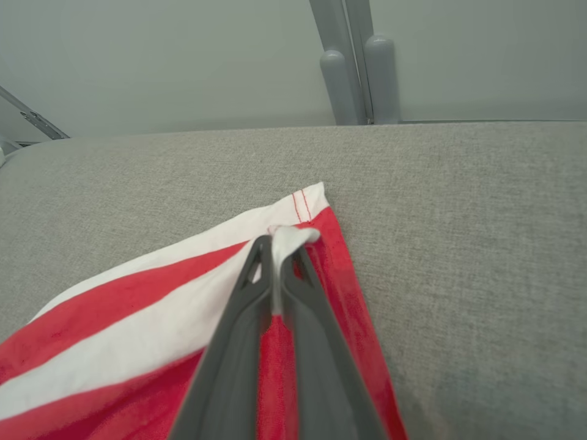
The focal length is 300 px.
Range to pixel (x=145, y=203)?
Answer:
~217 millimeters
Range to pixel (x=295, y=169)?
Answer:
~198 millimeters
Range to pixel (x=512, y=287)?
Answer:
~126 millimeters
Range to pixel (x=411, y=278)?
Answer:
~138 millimeters
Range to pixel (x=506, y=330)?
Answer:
~118 millimeters
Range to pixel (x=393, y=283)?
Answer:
~139 millimeters
